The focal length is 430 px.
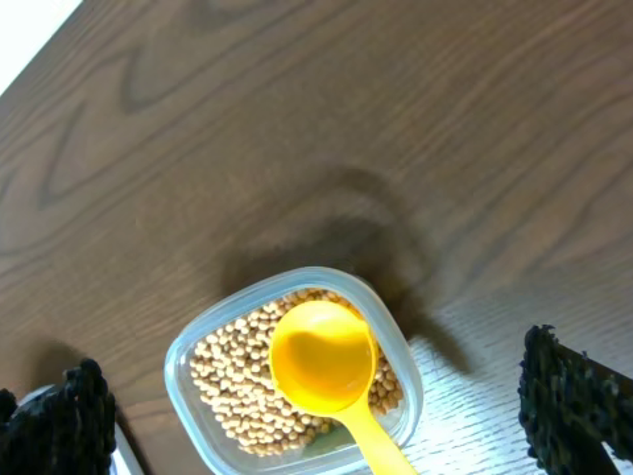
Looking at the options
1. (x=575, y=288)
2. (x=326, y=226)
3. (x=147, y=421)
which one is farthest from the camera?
(x=147, y=421)

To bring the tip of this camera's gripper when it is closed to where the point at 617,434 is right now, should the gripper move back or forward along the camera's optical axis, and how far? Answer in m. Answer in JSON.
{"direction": "back", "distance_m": 0.029}

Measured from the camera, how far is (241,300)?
0.261 meters

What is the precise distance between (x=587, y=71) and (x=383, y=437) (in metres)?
0.235

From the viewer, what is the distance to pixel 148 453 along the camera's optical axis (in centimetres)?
40.5

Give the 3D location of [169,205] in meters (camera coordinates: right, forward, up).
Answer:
(-0.122, 0.350, 0.027)

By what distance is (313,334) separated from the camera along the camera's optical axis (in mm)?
263

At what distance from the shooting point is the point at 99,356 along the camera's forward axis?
1.329 ft

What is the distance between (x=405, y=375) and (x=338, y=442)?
73 mm

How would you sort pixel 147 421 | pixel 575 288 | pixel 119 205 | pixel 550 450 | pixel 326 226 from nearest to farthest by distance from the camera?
pixel 550 450
pixel 575 288
pixel 326 226
pixel 119 205
pixel 147 421

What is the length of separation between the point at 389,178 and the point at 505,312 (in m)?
0.113

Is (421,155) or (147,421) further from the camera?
(147,421)

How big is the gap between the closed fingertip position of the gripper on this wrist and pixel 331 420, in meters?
0.208

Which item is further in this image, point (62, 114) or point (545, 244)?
point (62, 114)

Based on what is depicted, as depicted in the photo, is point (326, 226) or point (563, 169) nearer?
point (563, 169)

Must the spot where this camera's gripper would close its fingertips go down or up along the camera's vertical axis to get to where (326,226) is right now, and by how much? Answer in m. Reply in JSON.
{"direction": "up", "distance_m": 0.042}

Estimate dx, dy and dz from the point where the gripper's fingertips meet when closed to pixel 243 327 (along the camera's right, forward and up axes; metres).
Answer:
(-0.045, 0.190, -0.026)

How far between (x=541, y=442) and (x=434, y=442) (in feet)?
0.826

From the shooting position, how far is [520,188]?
26.3 cm

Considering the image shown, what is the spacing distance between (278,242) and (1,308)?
339 mm

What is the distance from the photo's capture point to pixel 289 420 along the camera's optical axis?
285mm

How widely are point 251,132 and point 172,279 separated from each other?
143 mm

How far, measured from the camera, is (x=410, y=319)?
299 millimetres

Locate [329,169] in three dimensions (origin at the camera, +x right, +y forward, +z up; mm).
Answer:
(8, 302, 48)

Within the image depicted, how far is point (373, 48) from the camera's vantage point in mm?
284

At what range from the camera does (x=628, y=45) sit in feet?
0.782

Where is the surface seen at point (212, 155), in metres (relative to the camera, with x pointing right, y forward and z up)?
(-0.081, 0.330, 0.064)
